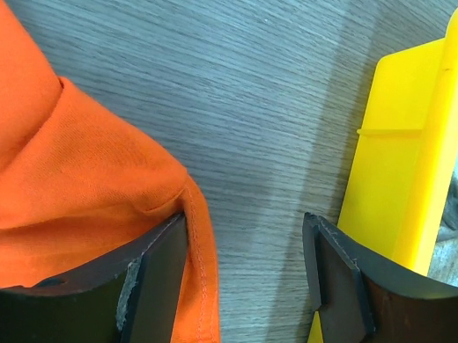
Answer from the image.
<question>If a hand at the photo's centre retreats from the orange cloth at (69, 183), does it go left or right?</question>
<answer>Right.</answer>
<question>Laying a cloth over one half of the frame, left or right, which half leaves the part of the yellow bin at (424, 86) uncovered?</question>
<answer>Left.</answer>
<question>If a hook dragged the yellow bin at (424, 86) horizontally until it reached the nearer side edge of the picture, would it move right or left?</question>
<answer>Right.</answer>
